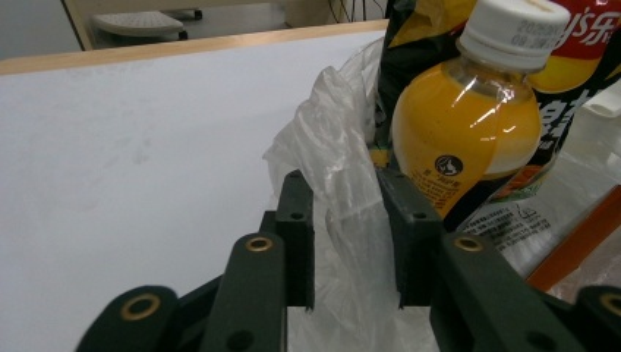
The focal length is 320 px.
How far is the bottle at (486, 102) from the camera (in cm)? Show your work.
Actual size ~ 4.9 cm
Edge pixels: (440, 64), (536, 144)
Size in the image = sqrt((536 - 440)**2 + (144 - 64)**2) = 125 px
Distance = focal length * actual size / size in the image = 320 * 4.9 / 125 = 12.5 cm
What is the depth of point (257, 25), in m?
1.969
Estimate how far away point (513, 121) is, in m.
0.117
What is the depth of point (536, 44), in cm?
10.3
